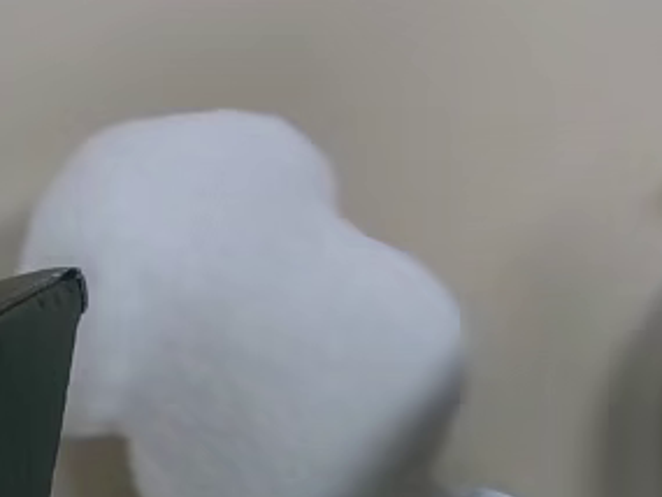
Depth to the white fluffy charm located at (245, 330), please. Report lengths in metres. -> 0.112
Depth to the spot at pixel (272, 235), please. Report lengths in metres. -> 0.117
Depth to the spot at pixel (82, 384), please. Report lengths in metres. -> 0.111
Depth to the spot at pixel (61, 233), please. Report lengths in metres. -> 0.108
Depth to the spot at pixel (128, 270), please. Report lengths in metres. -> 0.110
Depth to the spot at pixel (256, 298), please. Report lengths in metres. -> 0.113
